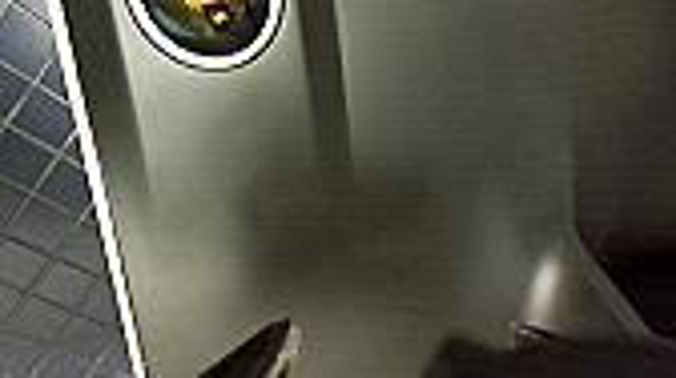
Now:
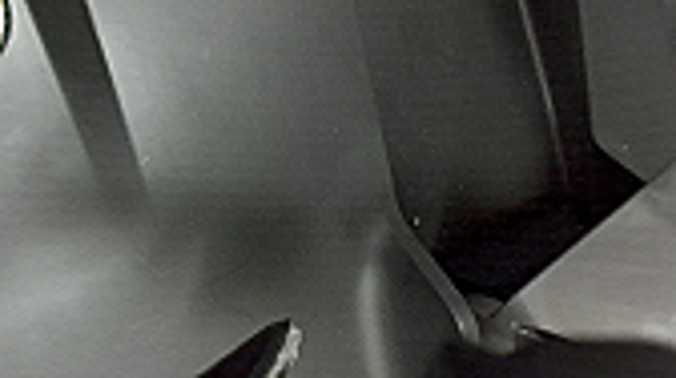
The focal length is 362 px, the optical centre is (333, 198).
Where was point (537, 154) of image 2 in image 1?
out of view
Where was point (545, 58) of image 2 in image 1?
out of view
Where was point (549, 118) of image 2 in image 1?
out of view
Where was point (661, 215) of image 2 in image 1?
out of view
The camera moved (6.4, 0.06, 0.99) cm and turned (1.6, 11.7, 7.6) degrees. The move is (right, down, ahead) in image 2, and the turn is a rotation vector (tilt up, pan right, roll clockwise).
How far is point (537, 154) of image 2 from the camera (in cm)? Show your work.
Match in image 1: out of view, so can't triangulate
Depth by eye ≈ 29.2 cm
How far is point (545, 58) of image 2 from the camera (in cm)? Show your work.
Match in image 1: out of view, so can't triangulate
Depth by eye ≈ 29.0 cm
